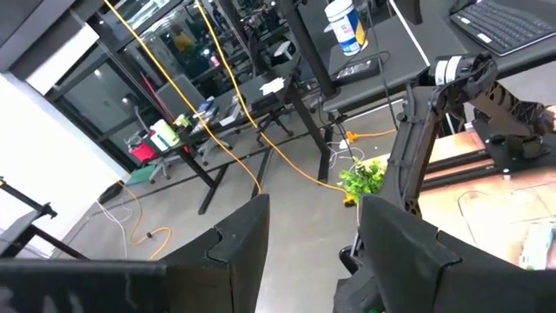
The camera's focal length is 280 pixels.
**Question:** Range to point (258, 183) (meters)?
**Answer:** 2.95m

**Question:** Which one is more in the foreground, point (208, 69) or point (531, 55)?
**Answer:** Point (531, 55)

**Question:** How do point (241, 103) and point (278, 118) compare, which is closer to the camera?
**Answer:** Point (241, 103)

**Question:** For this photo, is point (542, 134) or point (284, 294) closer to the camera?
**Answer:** Point (542, 134)

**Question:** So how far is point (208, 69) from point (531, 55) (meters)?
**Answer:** 4.00m

